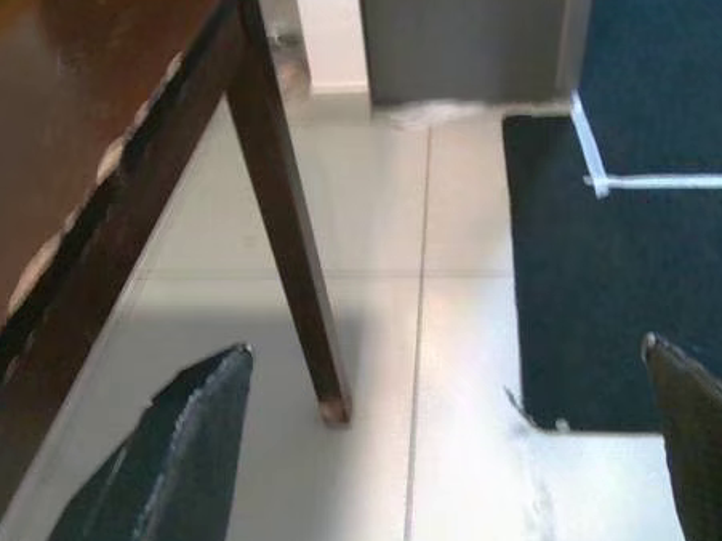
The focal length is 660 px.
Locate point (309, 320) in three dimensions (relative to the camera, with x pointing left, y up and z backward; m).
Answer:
(0.060, -0.060, -0.780)

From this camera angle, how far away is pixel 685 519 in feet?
0.307

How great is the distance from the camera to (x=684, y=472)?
93 millimetres

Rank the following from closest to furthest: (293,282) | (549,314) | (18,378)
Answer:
(18,378), (293,282), (549,314)

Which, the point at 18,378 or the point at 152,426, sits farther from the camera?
the point at 18,378

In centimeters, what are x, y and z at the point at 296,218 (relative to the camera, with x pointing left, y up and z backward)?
(6.6, 5.4, -68.8)

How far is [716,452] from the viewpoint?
0.083 meters

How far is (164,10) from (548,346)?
0.735 meters

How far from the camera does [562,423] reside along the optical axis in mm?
886

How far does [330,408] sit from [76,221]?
648 mm

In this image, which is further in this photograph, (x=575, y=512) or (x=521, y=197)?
(x=521, y=197)

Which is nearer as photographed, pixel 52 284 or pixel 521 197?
pixel 52 284

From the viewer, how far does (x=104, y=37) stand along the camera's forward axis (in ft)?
1.382

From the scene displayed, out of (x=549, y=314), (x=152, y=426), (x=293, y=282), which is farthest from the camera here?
(x=549, y=314)

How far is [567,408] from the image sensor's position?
0.901 meters

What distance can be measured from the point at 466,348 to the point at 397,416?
0.518 ft

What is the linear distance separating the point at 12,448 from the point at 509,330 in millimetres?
839

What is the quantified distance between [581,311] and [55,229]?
2.891 feet

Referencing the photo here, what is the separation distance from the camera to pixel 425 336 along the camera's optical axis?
1.025 metres

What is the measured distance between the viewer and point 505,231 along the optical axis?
3.866ft

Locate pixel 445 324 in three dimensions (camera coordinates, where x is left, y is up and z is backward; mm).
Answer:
(-135, -85, -1039)

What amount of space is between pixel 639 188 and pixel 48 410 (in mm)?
1163

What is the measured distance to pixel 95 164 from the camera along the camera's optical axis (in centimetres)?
31.9
